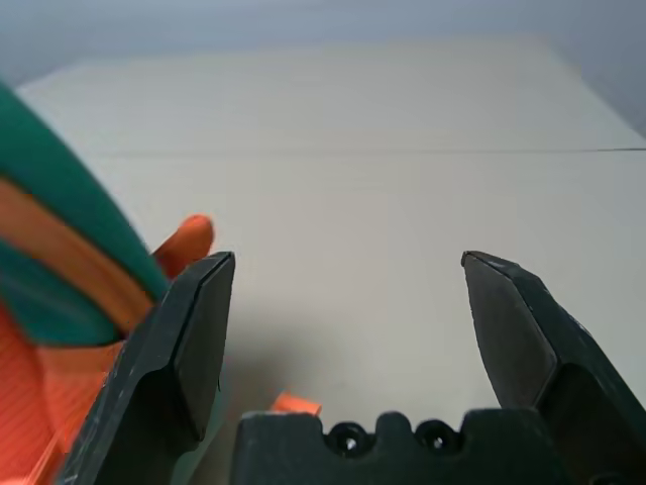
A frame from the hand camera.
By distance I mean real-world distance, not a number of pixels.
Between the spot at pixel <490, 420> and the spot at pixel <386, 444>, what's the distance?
1.8 cm.
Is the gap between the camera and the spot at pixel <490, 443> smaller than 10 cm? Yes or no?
Yes.
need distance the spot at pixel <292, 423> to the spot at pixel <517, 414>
3.8 cm.
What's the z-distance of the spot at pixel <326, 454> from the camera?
6.1 cm.
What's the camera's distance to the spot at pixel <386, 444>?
6.2 cm.
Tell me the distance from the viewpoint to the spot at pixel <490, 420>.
6.6 cm.
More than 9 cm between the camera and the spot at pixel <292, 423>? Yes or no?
No.
